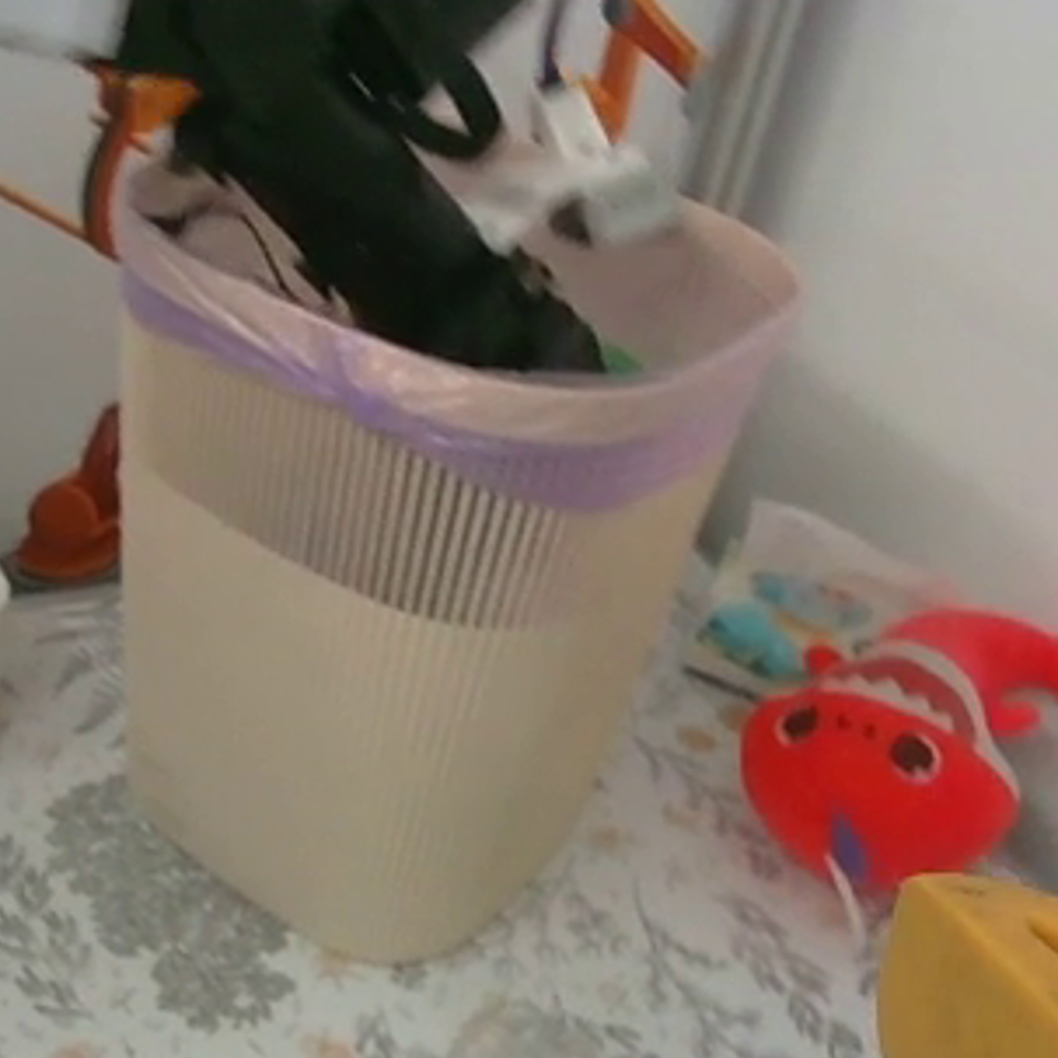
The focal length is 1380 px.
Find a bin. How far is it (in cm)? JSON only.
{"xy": [399, 556], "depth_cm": 48.1}
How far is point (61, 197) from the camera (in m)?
0.737
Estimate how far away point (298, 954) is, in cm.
60.1
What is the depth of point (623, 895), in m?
0.662
